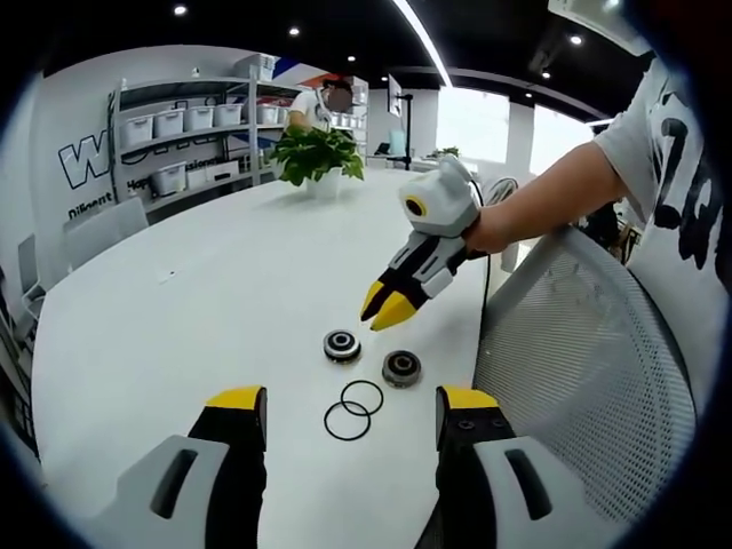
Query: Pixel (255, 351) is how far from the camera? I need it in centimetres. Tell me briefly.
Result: Pixel (255, 351) is at a depth of 27.6 cm.
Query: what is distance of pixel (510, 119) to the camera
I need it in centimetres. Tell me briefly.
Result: Pixel (510, 119) has a depth from the camera of 367.7 cm.
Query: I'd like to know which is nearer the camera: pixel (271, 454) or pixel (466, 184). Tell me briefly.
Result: Of the two, pixel (271, 454) and pixel (466, 184), the one nearest the camera is pixel (271, 454).
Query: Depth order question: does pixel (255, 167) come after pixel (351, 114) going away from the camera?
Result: No.
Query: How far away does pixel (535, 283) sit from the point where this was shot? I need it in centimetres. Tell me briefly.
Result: The camera sees pixel (535, 283) at a depth of 28.2 cm.
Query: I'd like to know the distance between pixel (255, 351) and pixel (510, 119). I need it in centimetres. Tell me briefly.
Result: As the crow flies, pixel (255, 351) to pixel (510, 119) is 600.9 cm.
